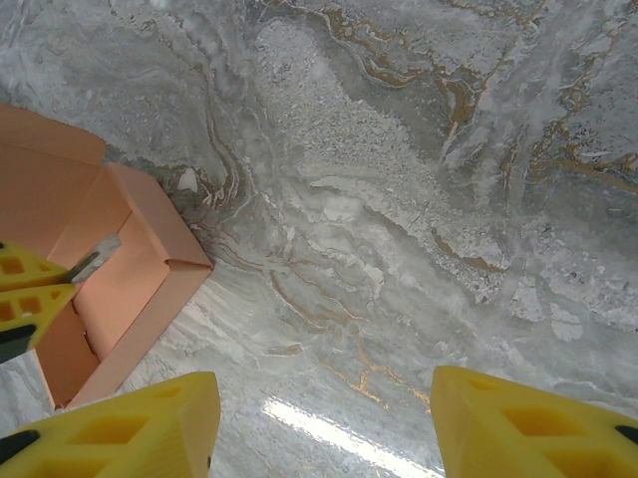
Judging by eye, the box at (x=130, y=269) is 0.32 metres from the camera.
Judging by eye, the spot at pixel (x=317, y=311) is 0.23 metres from the camera.
Judging by eye, the spot at pixel (x=158, y=311) is 0.26 metres from the camera.
Judging by eye, the spot at pixel (x=94, y=341) is 0.33 metres from the camera.
Judging by eye, the spot at pixel (x=494, y=280) is 0.18 metres from the camera.
Judging by eye, the spot at pixel (x=491, y=438) is 0.06 metres from the camera.
